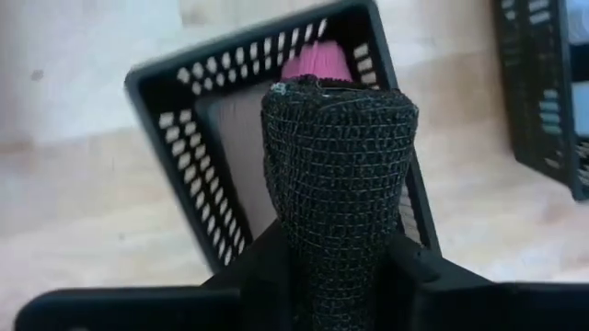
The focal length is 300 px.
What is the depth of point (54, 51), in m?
0.16
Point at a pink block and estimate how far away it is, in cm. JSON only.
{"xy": [313, 60], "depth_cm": 14.3}
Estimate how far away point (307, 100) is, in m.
0.07
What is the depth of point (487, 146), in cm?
21.5
